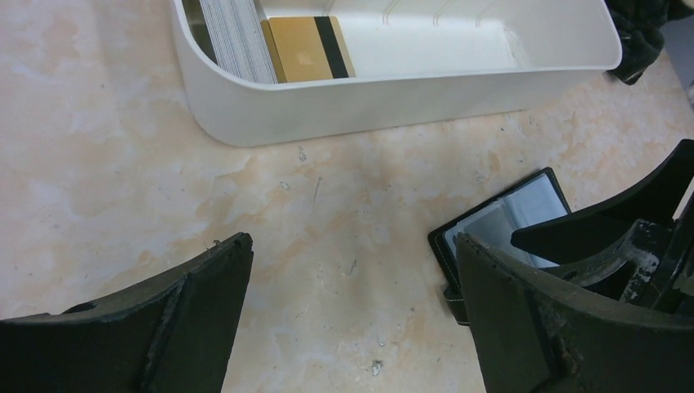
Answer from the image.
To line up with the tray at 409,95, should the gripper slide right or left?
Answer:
Right.
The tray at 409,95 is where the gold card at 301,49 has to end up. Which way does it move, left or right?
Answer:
Right.
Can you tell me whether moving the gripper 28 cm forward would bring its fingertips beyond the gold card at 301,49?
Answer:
Yes.
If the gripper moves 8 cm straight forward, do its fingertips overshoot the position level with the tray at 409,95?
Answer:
No.
